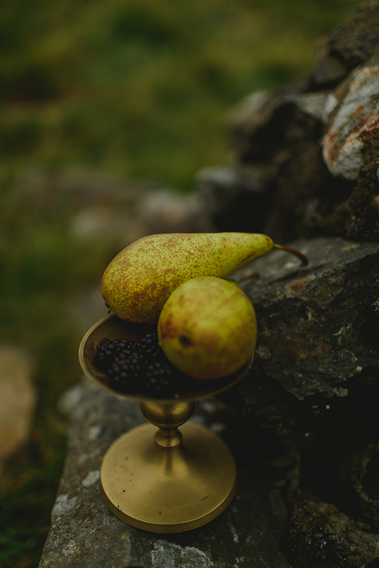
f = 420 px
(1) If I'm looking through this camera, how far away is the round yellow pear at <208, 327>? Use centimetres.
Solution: 24.4
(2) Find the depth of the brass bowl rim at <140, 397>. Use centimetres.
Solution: 24.9
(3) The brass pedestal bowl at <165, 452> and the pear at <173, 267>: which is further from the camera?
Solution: brass pedestal bowl
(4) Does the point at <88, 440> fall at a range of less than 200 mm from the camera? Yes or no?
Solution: No
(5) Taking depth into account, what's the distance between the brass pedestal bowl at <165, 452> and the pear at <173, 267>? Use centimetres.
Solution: 16.4
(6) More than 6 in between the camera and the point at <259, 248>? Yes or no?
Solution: Yes
